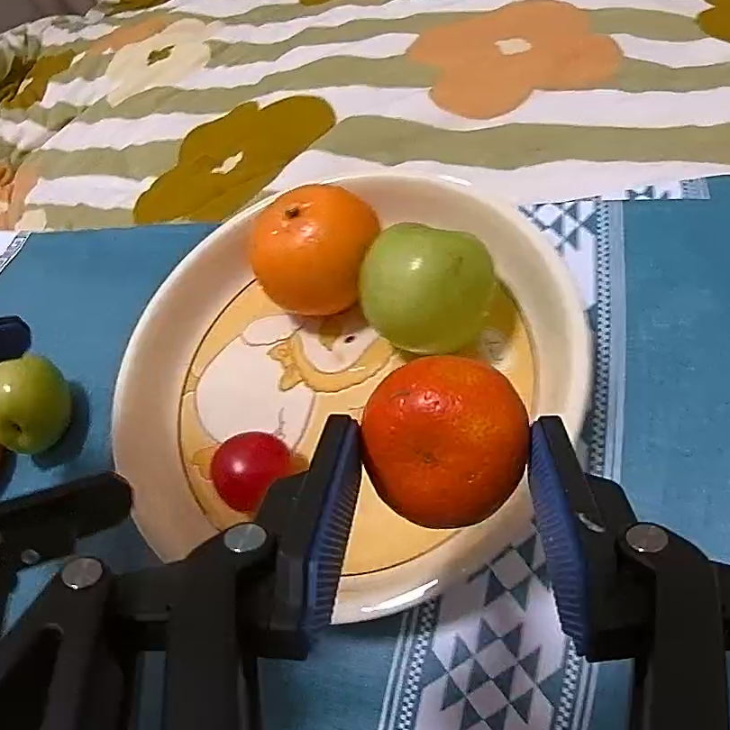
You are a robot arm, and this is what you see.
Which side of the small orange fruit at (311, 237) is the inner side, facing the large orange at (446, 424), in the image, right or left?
right
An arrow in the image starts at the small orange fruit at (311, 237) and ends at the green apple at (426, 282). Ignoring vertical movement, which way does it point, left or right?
right
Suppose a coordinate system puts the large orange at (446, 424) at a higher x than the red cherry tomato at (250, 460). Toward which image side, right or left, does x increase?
right
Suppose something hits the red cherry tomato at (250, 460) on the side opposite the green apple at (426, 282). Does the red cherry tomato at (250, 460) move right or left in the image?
right
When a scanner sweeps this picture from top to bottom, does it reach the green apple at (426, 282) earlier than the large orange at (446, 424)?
yes
